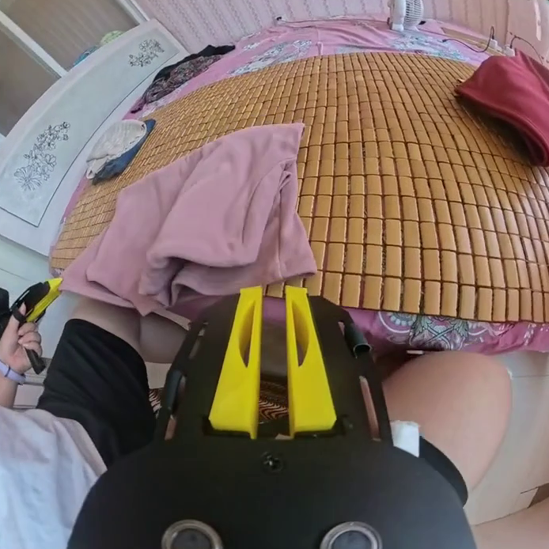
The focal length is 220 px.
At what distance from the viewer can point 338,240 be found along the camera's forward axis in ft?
0.966

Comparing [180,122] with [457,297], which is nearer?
[457,297]

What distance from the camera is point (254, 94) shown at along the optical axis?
0.544m

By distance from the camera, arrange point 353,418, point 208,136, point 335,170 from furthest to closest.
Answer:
point 208,136
point 335,170
point 353,418

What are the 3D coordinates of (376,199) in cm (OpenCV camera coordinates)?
(14.9, -11.1, 29.7)

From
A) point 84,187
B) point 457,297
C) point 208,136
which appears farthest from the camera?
point 84,187

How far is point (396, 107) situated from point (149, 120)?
888mm

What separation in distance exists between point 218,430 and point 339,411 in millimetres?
37

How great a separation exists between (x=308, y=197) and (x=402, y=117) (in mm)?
281

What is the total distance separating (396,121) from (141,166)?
2.375 ft

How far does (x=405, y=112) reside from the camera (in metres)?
0.342

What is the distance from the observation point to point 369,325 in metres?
0.266

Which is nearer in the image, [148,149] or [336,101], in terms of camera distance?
[336,101]

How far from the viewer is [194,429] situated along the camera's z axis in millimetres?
52

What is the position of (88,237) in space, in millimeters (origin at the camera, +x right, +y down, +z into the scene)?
(-638, -136, 602)

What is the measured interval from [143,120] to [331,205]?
1.155 meters

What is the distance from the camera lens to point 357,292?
0.872 feet

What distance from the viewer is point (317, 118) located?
405 millimetres

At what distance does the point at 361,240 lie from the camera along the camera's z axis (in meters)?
0.284

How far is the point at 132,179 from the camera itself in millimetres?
597

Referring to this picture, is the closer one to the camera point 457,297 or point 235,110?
point 457,297

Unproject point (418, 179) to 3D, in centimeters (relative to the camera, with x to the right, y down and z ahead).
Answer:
(22.2, -15.0, 28.5)

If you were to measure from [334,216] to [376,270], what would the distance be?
10.0 cm
